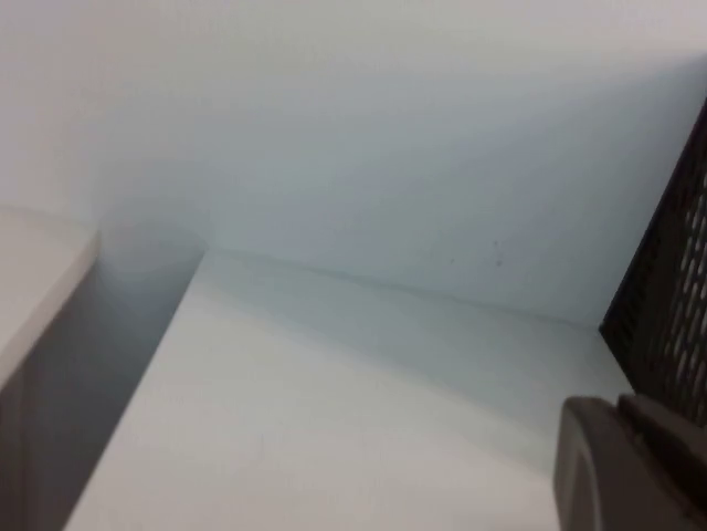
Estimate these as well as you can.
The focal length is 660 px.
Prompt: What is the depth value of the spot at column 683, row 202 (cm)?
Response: 55 cm.

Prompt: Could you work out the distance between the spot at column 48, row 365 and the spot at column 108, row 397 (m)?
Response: 0.07 m.

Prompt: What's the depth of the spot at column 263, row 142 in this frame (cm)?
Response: 57 cm.

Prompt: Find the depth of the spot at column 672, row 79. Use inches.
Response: 21 in.

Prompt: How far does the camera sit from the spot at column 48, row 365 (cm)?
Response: 69 cm.

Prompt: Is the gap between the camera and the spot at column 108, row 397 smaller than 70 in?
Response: Yes.

